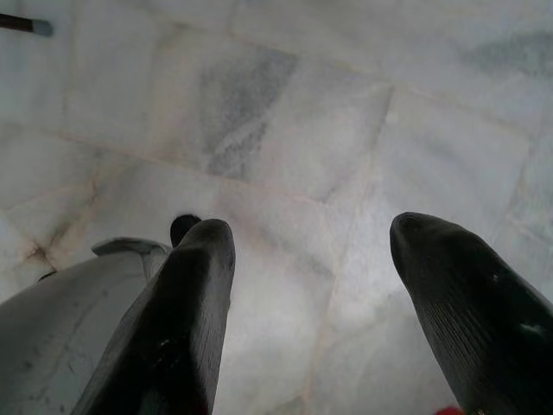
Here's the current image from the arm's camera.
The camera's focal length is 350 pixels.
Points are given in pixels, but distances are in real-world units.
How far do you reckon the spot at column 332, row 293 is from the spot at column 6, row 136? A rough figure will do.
67cm

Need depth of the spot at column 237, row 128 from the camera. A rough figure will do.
65cm

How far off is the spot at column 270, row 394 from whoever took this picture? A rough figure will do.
67cm

